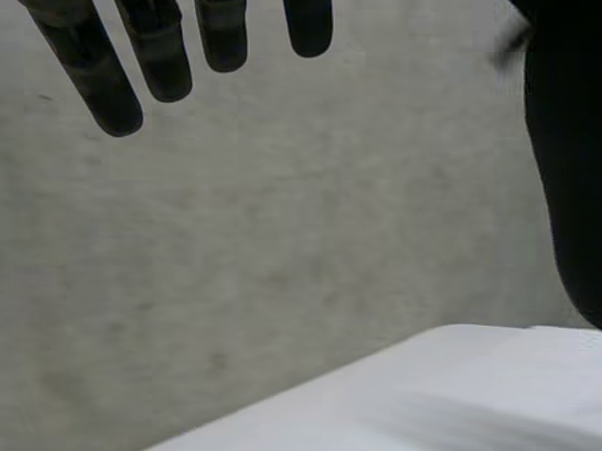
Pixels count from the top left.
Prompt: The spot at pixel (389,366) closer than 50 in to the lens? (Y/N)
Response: Y

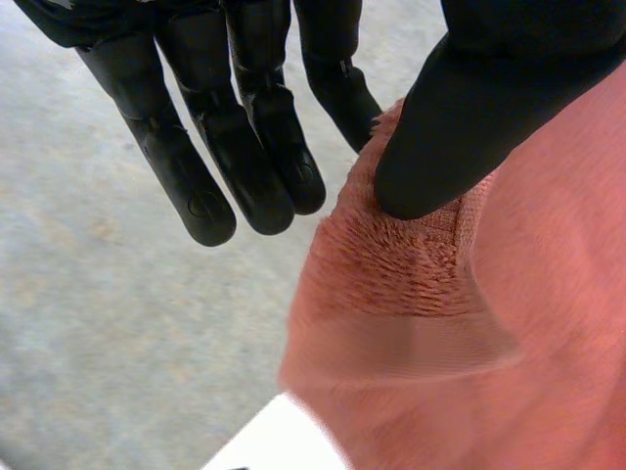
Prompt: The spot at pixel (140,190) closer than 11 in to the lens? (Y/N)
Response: N

